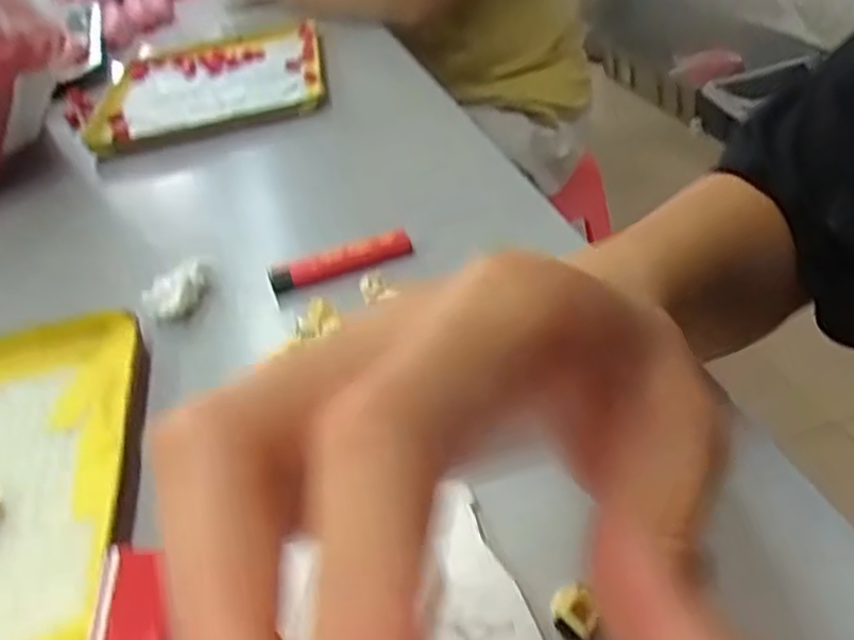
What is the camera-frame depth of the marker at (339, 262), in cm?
41.4
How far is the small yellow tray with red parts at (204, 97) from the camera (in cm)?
71.3
